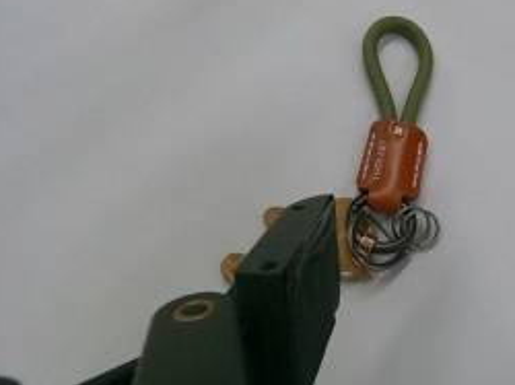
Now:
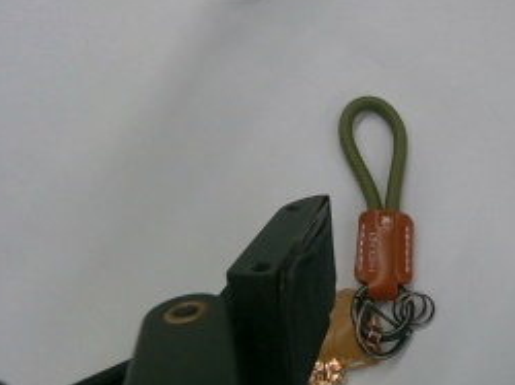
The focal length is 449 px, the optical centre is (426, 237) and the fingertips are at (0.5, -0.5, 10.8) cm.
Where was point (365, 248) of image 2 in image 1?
[372, 156]
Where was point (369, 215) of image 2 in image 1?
[382, 124]
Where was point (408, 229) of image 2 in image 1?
[422, 145]
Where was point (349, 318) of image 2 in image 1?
[344, 225]
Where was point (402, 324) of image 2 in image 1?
[401, 239]
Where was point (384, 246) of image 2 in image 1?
[393, 157]
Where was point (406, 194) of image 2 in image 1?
[425, 111]
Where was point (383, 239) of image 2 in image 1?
[393, 150]
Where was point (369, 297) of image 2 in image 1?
[368, 205]
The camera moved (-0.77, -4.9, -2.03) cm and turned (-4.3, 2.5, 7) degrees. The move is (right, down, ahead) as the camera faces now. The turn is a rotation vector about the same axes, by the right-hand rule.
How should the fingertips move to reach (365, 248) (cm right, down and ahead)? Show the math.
Same point in image 1: (372, 156)
Lens distortion: small
Corrected for the turn = (372, 156) rotated by (4.3, -2.5, -7) degrees = (339, 129)
Disparity in y = 129 − 248 = -119 px
Pixels from centre = 129 − 237 = -108 px
Depth = (focal length × move down − pixels from centre × move ahead) ÷ disparity = (449 × (-4.9) − (-108) × (-2.03)) ÷ (-119) = (-2200.1 − 219.24) ÷ (-119) = -2419.34 ÷ (-119) = 20.3 cm
Right of the camera = (x − centre x) × depth ÷ focal length = (365 − 426) × 20.3 ÷ 449 = -2.8 cm
Down from the camera = (y − centre y) × depth ÷ focal length = (248 − 237) × 20.3 ÷ 449 = 0.5 cm
Offset = (right, down, depth) − fingertips = (-2.8, 0.5, 20.3) − (0.5, -0.5, 10.8) = (-3.3, 1.0, 9.5) cm
Is that point where the fingertips would close? no
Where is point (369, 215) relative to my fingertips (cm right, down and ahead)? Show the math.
Same point in image 1: (382, 124)
Lens distortion: small
Corrected for the turn = (382, 124) rotated by (4.3, -2.5, -7) degrees = (345, 94)
Disparity in y = 94 − 215 = -121 px
Pixels from centre = 94 − 237 = -143 px
Depth = (focal length × move down − pixels from centre × move ahead) ÷ disparity = (449 × (-4.9) − (-143) × (-2.03)) ÷ (-121) = (-2200.1 − 290.29) ÷ (-121) = -2490.39 ÷ (-121) = 20.6 cm
Right of the camera = (x − centre x) × depth ÷ focal length = (369 − 426) × 20.6 ÷ 449 = -2.6 cm
Down from the camera = (y − centre y) × depth ÷ focal length = (215 − 237) × 20.6 ÷ 449 = -1.0 cm
Offset = (right, down, depth) − fingertips = (-2.6, -1.0, 20.6) − (0.5, -0.5, 10.8) = (-3.1, -0.5, 9.8) cm
Is that point where the fingertips would close? no
